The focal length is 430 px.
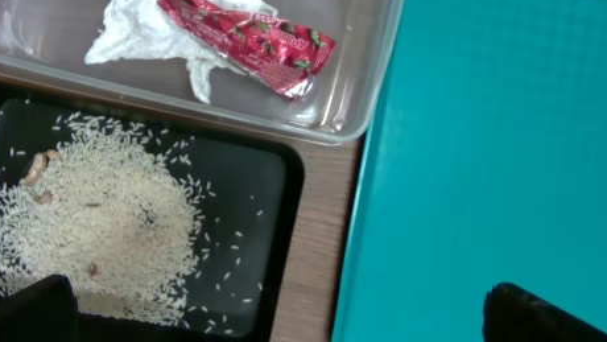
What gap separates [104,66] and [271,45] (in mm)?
142

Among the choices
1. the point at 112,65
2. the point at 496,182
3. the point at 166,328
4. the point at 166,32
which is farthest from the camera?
the point at 496,182

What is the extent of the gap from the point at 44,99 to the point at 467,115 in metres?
0.371

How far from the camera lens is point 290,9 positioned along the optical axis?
370mm

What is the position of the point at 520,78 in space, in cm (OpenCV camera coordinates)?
(20.2, -8.6, 40.3)

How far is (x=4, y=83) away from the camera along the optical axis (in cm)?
32.4

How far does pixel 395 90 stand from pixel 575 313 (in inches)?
10.85

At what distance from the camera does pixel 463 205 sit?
0.403 metres

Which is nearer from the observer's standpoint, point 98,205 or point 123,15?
point 123,15

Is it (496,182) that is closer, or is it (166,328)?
(166,328)

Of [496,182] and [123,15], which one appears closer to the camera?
[123,15]

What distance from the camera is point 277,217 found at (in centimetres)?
37.9

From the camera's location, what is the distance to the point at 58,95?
34.2 centimetres

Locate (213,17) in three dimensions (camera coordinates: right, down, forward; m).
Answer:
(-0.069, -0.116, 0.318)

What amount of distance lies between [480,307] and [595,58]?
0.849ft

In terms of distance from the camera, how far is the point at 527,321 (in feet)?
0.273

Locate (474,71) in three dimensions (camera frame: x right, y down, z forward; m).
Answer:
(0.157, -0.091, 0.397)

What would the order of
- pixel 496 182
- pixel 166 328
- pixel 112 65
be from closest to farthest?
1. pixel 112 65
2. pixel 166 328
3. pixel 496 182

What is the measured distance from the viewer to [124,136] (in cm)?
35.6

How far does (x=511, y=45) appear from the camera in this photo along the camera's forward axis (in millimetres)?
401

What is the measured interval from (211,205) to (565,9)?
14.78 inches

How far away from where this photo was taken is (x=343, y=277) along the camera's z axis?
1.250ft

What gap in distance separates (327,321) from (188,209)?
0.160 m
